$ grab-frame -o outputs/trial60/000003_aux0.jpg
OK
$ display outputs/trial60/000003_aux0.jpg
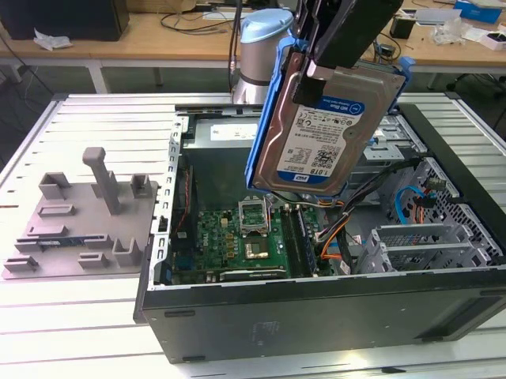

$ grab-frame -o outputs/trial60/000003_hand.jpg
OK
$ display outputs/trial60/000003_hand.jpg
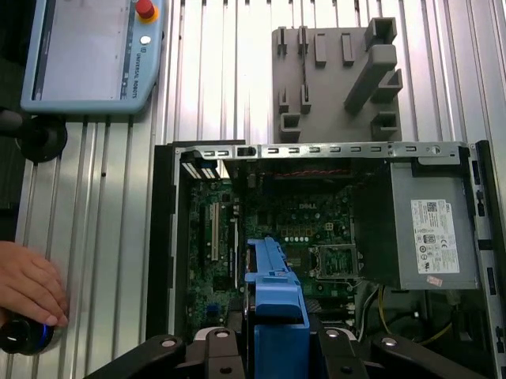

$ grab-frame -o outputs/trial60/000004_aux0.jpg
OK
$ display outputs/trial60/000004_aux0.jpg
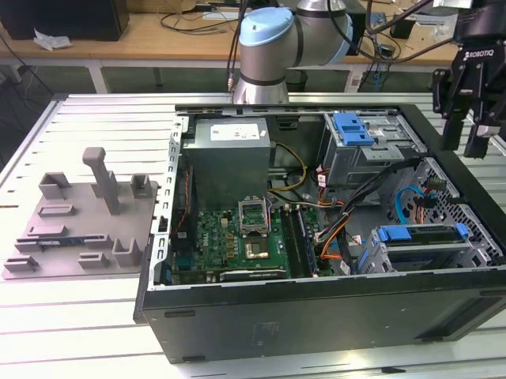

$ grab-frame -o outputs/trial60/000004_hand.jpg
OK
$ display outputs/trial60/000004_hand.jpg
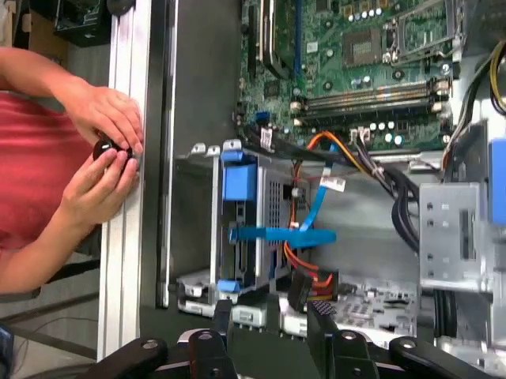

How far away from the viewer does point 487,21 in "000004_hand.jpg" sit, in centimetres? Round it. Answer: about 26 cm
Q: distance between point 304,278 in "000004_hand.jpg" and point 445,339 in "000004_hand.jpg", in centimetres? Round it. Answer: about 9 cm
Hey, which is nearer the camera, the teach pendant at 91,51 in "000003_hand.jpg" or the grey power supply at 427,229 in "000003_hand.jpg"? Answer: the grey power supply
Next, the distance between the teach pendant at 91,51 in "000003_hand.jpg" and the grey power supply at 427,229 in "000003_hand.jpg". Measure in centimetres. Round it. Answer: about 58 cm
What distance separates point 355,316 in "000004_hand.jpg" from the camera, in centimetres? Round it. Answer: about 25 cm
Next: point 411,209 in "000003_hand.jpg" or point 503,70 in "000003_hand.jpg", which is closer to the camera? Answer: point 411,209 in "000003_hand.jpg"
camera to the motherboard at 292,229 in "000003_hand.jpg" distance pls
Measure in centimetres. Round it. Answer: about 47 cm
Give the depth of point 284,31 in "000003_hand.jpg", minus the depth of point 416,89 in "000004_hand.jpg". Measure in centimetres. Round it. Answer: 21 cm
